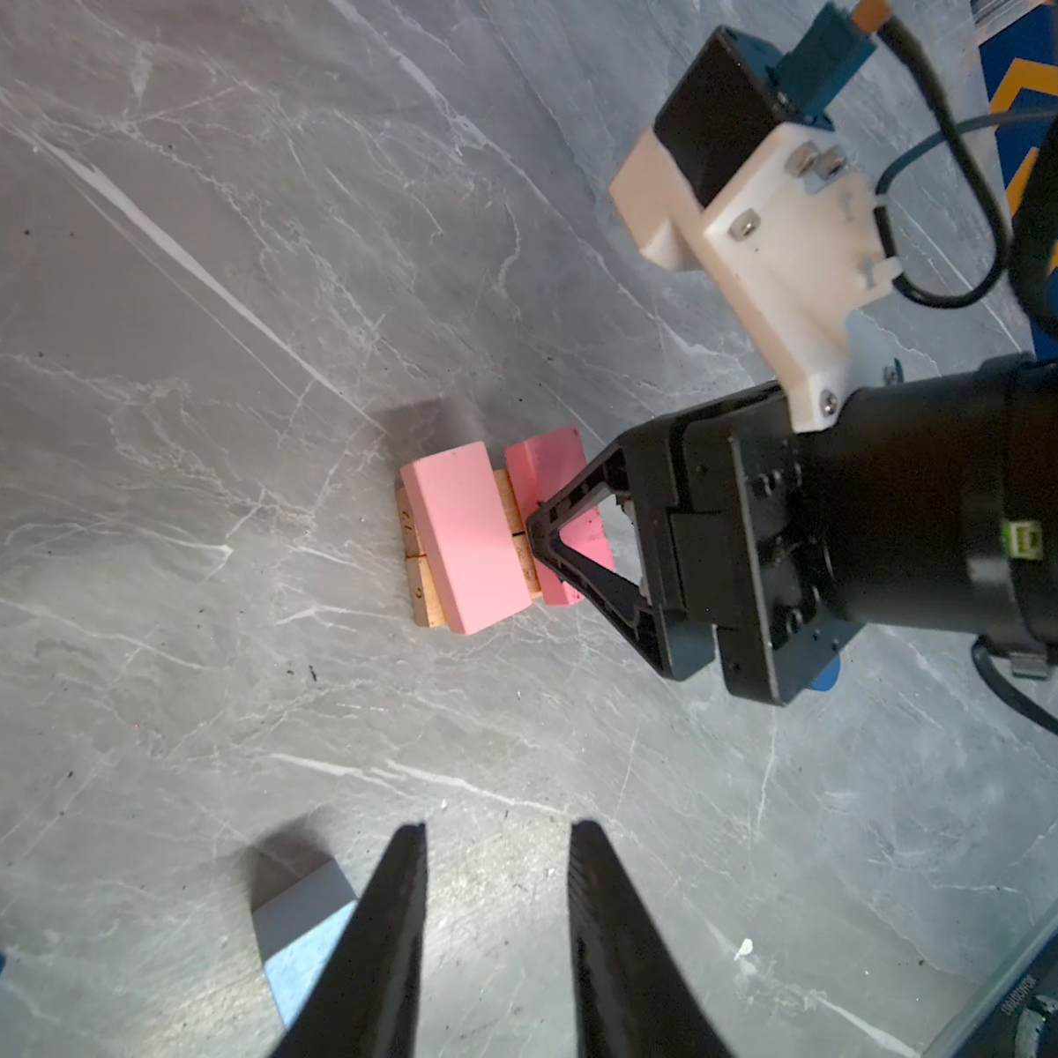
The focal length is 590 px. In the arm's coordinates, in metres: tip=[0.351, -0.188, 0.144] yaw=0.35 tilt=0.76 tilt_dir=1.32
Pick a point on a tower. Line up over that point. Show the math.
Tower: at (466, 536)
Going straight down, the gripper lands at: (315, 724)
Error right in the picture: about 0.043 m
Error up in the picture: about 0.061 m
Picture right, in the arm's axes = (cos(yaw), sin(yaw)) = (cos(0.35), sin(0.35)) = (0.939, 0.343)
Picture up, in the arm's axes = (-sin(yaw), cos(yaw)) = (-0.343, 0.939)
Move = error right * picture right + error up * picture up = 0.043 * (0.939, 0.343) + 0.061 * (-0.343, 0.939) = (0.019, 0.072) m
Target = tip + move = (0.351, -0.188) + (0.019, 0.072) = (0.370, -0.116) m
Length of the move = sqrt(0.019^2 + 0.072^2) = 0.074 m
Lined up before moving (within 0.02 m)? 0.074 >= 0.02, so no
